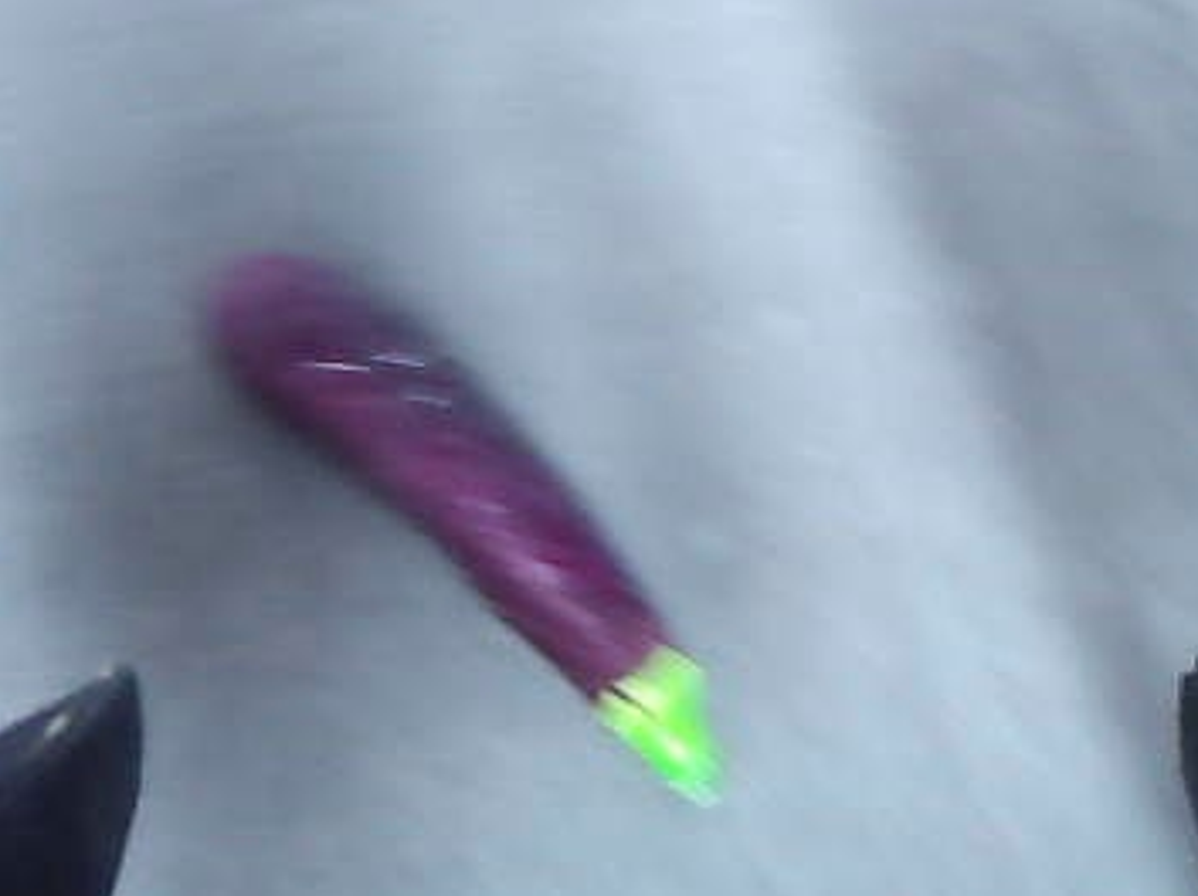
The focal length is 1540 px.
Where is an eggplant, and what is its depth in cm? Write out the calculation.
Location: (344, 364)
Endpoints: (448, 555), (541, 456)
Span in pixels = √((541 − 448)² + (555 − 456)²) = 136 px
Physical span ≈ 3.4 cm
Depth = focal length × physical span ÷ span in pixels = 1540 × 3.4 ÷ 136 = 38.5 cm
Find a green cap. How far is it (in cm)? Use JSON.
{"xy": [653, 707], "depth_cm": 37.1}
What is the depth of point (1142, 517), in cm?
43.7
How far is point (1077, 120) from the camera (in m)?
0.493
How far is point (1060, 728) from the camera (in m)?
0.410
